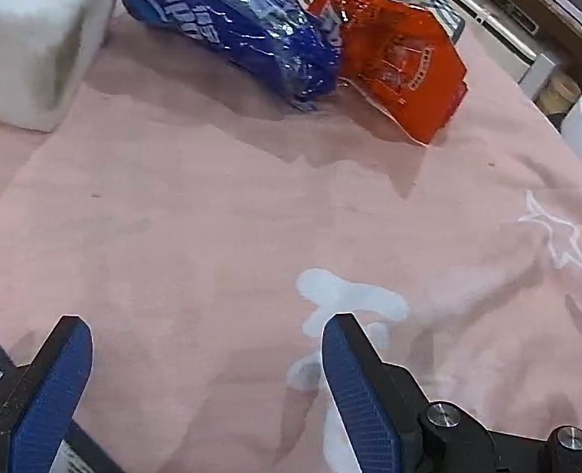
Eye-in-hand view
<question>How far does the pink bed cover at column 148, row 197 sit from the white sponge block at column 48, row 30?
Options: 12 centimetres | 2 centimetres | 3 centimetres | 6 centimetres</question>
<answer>6 centimetres</answer>
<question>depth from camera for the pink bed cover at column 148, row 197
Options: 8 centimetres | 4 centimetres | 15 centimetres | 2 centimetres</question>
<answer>15 centimetres</answer>
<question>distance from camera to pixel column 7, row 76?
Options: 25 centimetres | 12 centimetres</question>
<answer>12 centimetres</answer>
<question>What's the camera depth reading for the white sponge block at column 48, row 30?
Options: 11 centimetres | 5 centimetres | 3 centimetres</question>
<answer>11 centimetres</answer>
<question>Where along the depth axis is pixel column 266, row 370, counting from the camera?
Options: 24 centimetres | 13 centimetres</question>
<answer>13 centimetres</answer>
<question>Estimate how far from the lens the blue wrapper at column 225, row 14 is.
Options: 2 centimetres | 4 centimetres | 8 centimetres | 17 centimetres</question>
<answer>17 centimetres</answer>
